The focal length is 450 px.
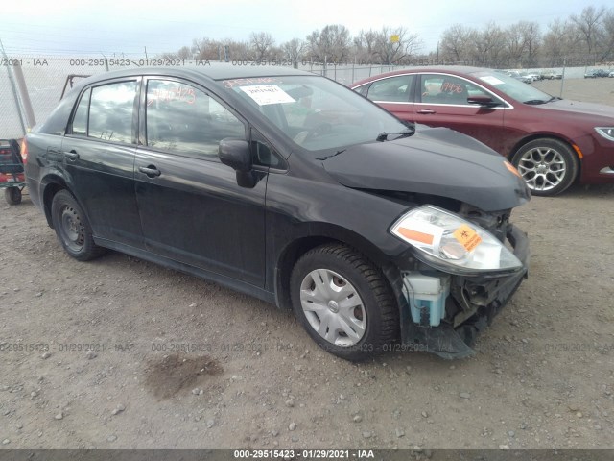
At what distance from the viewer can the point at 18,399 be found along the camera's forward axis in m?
2.54

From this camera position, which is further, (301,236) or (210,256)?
(210,256)

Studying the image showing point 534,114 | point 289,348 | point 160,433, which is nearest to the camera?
point 160,433

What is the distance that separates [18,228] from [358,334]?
472cm

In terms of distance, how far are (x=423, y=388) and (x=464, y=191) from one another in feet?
3.60

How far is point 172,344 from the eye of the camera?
9.77 feet

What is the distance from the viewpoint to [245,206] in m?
2.80

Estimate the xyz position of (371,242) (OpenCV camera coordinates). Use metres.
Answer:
(0.33, 0.06, 2.32)

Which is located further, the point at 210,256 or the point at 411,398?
the point at 210,256

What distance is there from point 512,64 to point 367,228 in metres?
37.4

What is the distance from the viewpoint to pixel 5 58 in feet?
35.0

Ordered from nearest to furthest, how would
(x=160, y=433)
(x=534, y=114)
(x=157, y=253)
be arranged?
(x=160, y=433), (x=157, y=253), (x=534, y=114)

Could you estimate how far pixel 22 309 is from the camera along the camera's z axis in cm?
351

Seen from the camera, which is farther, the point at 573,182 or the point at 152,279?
the point at 573,182

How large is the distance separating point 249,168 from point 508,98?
4.57m

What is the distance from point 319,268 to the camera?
2600 millimetres

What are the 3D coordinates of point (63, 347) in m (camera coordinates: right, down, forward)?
(-1.62, 0.78, 3.00)

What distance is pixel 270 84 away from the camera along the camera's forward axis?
3.21m

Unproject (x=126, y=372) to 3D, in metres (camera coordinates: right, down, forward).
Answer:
(-1.09, 0.86, 2.73)

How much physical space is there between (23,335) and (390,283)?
2.58 m

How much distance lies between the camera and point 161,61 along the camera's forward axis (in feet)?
49.1

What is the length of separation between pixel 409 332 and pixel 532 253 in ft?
7.18

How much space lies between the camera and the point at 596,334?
283cm
